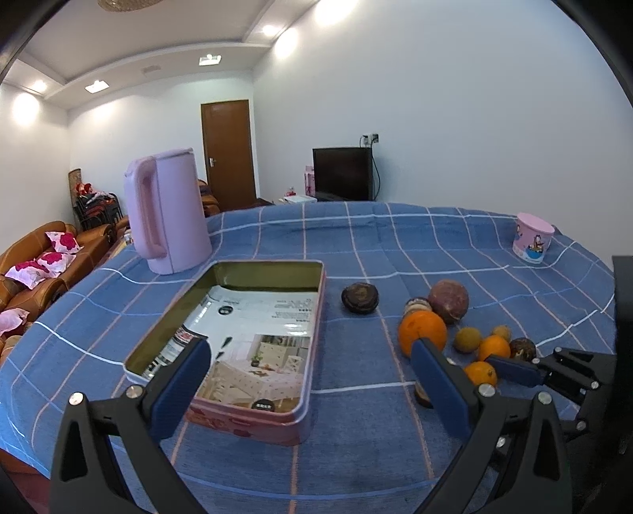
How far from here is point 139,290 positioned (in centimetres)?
33.2

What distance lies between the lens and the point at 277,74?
100.07 inches

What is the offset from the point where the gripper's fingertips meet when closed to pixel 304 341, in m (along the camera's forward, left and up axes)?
(0.105, 0.005, -0.036)

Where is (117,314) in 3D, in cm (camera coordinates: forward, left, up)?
(26.8, 28.1, -6.5)

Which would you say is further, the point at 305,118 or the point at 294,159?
the point at 294,159

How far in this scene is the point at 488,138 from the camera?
2.799 ft

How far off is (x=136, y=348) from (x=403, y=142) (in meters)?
1.72

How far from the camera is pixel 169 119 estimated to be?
298.8cm

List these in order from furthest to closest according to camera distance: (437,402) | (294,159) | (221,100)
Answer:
1. (221,100)
2. (294,159)
3. (437,402)

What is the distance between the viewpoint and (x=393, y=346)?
0.22 m

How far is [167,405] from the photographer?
2.47 inches

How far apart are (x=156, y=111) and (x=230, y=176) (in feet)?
6.28

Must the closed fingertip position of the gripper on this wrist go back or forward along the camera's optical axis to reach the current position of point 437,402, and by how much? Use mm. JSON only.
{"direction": "back", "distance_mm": 55}

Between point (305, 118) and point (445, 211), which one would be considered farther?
point (305, 118)

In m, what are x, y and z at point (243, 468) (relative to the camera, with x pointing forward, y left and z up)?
(0.119, 0.045, -0.135)

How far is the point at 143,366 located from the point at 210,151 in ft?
14.25

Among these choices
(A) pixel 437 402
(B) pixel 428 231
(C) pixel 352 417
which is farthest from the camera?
(B) pixel 428 231

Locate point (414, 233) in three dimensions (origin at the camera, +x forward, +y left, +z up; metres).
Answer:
(0.450, -0.210, 0.073)

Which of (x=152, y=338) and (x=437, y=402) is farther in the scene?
(x=152, y=338)

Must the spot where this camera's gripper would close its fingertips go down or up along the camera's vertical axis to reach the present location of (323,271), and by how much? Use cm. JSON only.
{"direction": "up", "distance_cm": 3.3}

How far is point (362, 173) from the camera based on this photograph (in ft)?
5.34

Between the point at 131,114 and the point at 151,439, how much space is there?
4703mm

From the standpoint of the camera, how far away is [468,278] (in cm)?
32.2

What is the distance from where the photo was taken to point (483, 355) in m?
0.17

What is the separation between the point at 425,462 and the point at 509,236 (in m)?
0.55

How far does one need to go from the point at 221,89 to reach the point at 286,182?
2.33 m

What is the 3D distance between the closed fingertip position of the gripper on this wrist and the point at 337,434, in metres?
0.09
